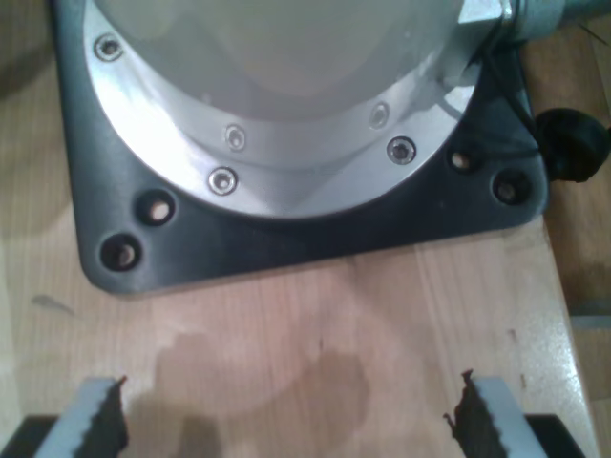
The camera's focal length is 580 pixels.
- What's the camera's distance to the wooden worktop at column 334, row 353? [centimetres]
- I'd estimate 17.7 cm.
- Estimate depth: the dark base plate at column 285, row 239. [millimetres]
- Maybe 177 mm.
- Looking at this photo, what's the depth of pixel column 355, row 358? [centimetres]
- 17.7 cm from the camera.
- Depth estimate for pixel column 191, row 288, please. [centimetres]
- Looks like 17.9 cm.
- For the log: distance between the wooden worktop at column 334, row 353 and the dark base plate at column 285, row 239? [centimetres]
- Straight line: 3.8 cm.
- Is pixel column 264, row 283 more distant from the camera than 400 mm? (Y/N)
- N.
